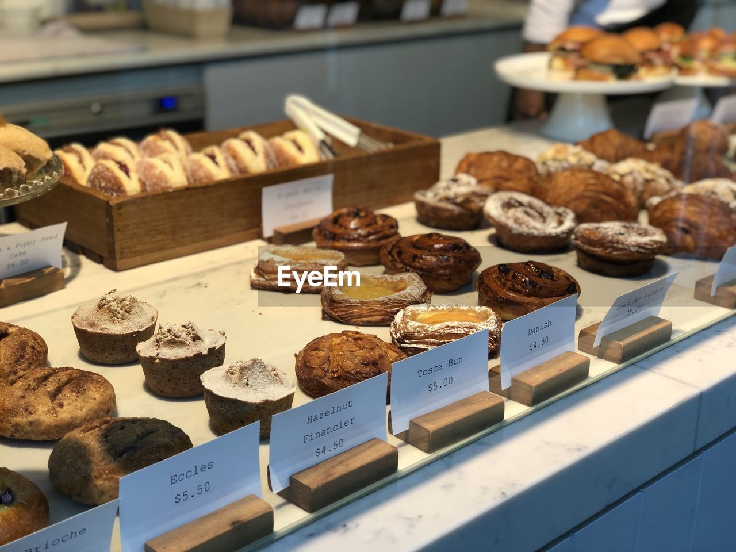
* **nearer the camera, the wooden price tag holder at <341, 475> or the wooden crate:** the wooden price tag holder
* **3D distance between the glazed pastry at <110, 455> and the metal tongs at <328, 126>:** 68.6 centimetres
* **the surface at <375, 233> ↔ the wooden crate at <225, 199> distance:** 15.5 centimetres
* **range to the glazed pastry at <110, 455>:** 87.0 centimetres
